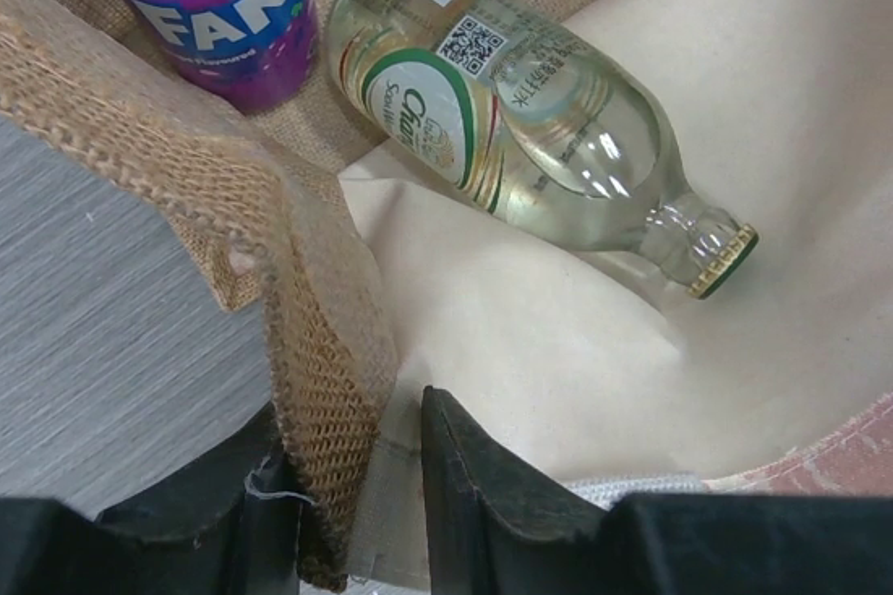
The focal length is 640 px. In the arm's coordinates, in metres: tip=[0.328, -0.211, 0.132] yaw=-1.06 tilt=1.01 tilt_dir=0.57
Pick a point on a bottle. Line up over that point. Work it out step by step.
Bottle: pixel (537, 112)
Where the gripper would land: (365, 395)
Offset right in the picture ≈ 0.049 m
Offset up in the picture ≈ 0.089 m
Picture right, in the arm's axes = (cos(yaw), sin(yaw)) = (cos(-1.06), sin(-1.06)) = (0.489, -0.872)
Picture up, in the arm's axes = (-sin(yaw), cos(yaw)) = (0.872, 0.489)
Move = offset right × picture right + offset up × picture up = 0.049 × (0.489, -0.872) + 0.089 × (0.872, 0.489) = (0.102, 0.001) m
New position = tip + move = (0.328, -0.211) + (0.102, 0.001) = (0.430, -0.210) m
Length of the move = √(0.102² + 0.001²) = 0.102 m
Lined up before moving (within 0.02 m)? 0.102 ≥ 0.02, so no
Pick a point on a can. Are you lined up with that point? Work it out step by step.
Can: pixel (221, 5)
Where the gripper would land: (365, 395)
Offset right in the picture ≈ -0.046 m
Offset up in the picture ≈ 0.115 m
Picture right, in the arm's axes = (cos(yaw), sin(yaw)) = (cos(-1.06), sin(-1.06)) = (0.489, -0.872)
Picture up, in the arm's axes = (-sin(yaw), cos(yaw)) = (0.872, 0.489)
Move = offset right × picture right + offset up × picture up = -0.046 × (0.489, -0.872) + 0.115 × (0.872, 0.489) = (0.078, 0.096) m
New position = tip + move = (0.328, -0.211) + (0.078, 0.096) = (0.406, -0.115) m
Length of the move = √(0.078² + 0.096²) = 0.124 m
Lined up (within 0.02 m)? 0.124 ≥ 0.02, so no
